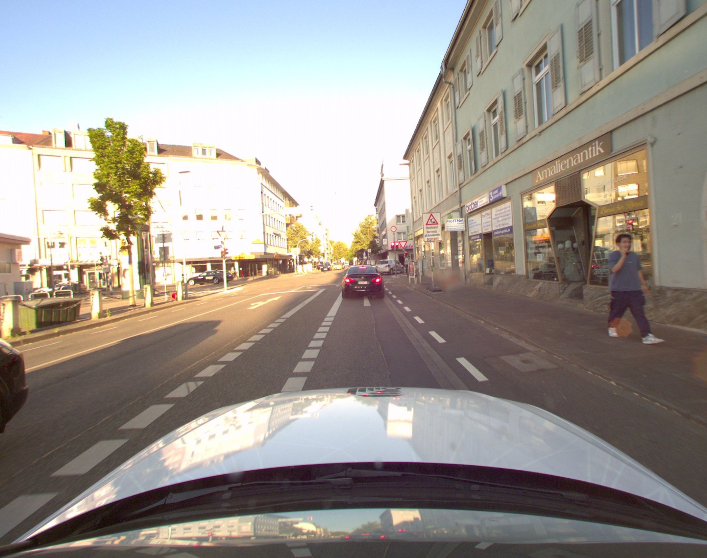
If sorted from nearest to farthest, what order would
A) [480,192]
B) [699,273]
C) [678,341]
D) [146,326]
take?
[678,341] → [699,273] → [146,326] → [480,192]

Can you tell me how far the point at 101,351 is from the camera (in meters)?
6.76

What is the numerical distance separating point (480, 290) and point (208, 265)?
41.0m

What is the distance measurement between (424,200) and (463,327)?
1954 centimetres

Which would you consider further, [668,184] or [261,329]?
[261,329]

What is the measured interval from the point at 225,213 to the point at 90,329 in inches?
1623

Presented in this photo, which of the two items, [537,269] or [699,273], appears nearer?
[699,273]

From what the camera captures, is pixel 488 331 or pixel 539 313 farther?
pixel 539 313

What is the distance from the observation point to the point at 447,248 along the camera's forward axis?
1947cm

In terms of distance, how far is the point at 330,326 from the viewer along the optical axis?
819cm

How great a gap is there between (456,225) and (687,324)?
11192 mm

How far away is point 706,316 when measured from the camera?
4.82 metres

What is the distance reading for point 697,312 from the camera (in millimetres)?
4957

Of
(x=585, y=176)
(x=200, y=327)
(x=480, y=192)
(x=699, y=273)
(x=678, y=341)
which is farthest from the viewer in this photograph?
(x=480, y=192)

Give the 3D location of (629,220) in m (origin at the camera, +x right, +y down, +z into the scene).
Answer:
(5.57, -1.16, 6.25)

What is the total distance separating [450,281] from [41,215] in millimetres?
46291

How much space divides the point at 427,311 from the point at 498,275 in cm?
447

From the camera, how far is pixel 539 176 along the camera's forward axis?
8.94 metres

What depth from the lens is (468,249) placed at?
1571cm

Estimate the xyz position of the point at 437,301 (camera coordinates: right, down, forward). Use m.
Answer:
(3.02, 0.76, 11.47)

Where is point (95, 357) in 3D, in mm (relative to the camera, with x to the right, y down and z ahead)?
(-4589, 1383, 6210)

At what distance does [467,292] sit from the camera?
42.0 ft

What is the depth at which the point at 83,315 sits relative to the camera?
44.9 ft
